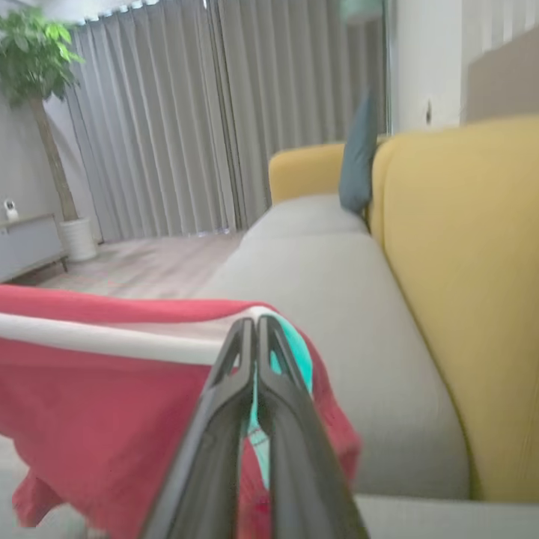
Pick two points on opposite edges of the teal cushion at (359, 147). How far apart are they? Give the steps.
Physical size ≈ 49.7 cm
Edge pixels: (353, 212), (365, 98)
Size in pixels = √((365 - 353)² + (212 - 98)²) = 115 px
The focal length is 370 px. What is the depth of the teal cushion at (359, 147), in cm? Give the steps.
Distance = focal length · physical size / size in pixels = 370 · 49.7 / 115 = 159.9 cm
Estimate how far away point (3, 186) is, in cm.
291.7
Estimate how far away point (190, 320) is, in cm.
14.0
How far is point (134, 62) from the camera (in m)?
3.438
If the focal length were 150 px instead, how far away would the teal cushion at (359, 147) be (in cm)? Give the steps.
Distance = focal length · physical size / size in pixels = 150 · 49.7 / 115 = 64.8 cm
